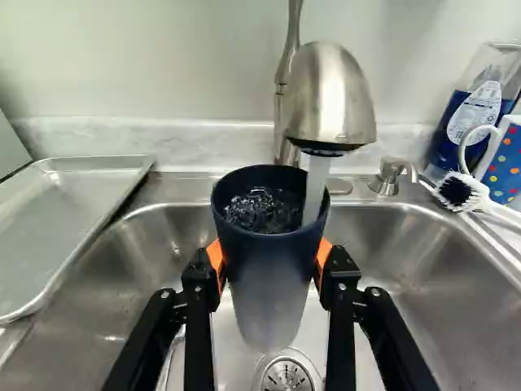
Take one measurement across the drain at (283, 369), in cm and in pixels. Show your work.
Real size ~ 9.8 cm
Edges: (256, 369), (315, 369)
Apparent size = 315 - 256 = 59 px
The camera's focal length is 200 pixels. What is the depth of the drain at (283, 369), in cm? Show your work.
Distance = focal length * real size / apparent size = 200 * 9.8 / 59 = 33.2 cm
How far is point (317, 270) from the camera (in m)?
0.15
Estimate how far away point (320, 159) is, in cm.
10.7
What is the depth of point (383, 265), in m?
0.40
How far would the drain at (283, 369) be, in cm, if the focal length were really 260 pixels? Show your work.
Distance = focal length * real size / apparent size = 260 * 9.8 / 59 = 43.2 cm
